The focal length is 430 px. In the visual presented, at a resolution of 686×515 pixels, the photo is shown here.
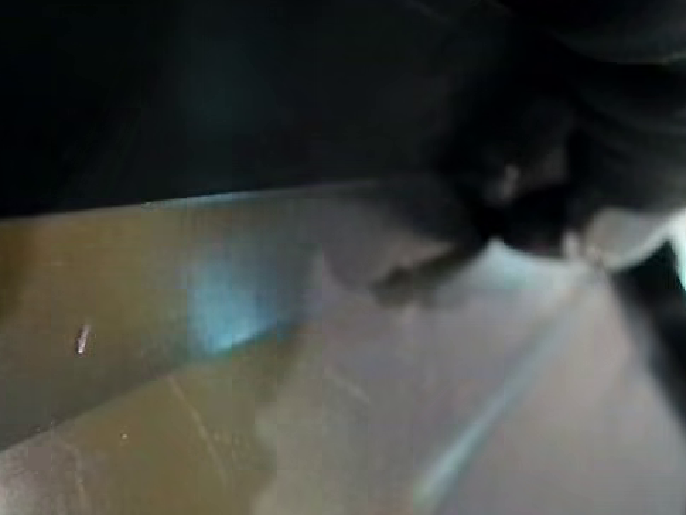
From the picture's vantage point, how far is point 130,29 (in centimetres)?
4.0

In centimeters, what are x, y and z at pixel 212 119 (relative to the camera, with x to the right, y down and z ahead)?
(-1.6, -1.7, 5.5)

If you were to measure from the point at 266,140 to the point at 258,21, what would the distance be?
0.064 ft

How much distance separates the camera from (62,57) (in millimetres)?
39

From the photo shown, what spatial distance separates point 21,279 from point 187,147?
2.5 centimetres

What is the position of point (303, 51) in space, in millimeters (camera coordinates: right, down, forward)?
(-5, -24, 52)

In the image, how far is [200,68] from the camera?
4.7 centimetres

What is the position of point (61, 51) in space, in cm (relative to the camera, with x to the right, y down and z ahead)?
(-2.5, -1.8, 3.9)

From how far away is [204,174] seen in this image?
0.206 feet

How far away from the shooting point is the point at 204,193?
0.221 ft

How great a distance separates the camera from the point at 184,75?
4.7 centimetres

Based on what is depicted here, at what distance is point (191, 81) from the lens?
0.048m

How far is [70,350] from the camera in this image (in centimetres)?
4.8

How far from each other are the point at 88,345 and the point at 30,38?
3.2 cm

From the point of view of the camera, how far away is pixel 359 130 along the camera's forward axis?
0.074m

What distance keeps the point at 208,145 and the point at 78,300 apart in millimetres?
25

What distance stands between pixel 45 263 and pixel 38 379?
0.013 metres
